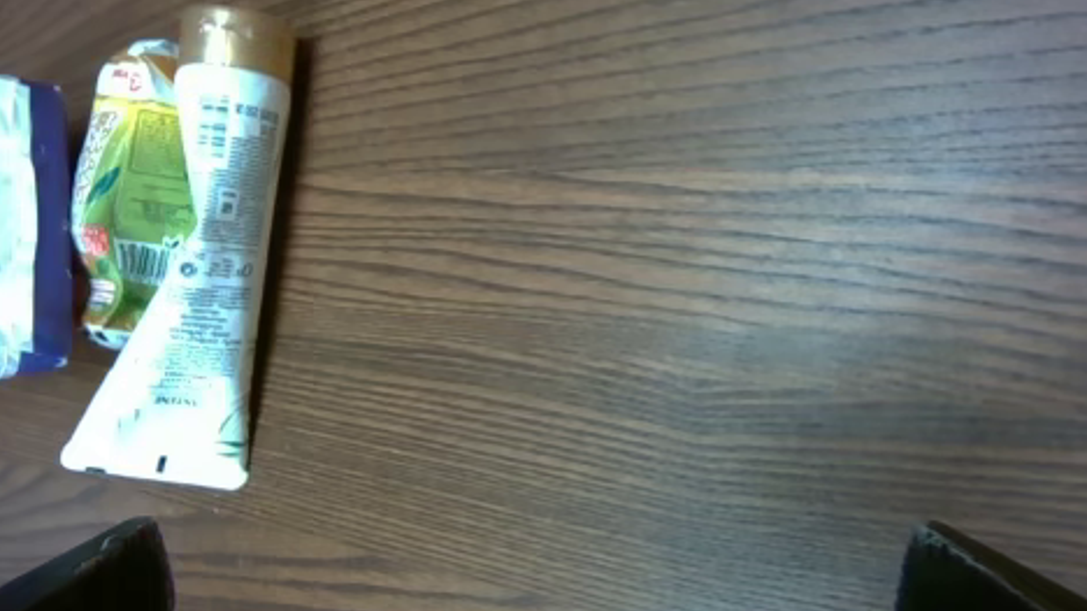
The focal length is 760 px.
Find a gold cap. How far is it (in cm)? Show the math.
Pixel: (228, 36)
Edge pixels: (181, 31), (293, 51)
Size in pixels = sqrt((293 - 181)^2 + (51 - 31)^2) = 114 px
Real size ≈ 4.5 cm
Depth = focal length * real size / size in pixels = 760 * 4.5 / 114 = 30.0 cm
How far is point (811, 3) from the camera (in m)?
0.252
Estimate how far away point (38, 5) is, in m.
0.434
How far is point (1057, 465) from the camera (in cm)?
22.0
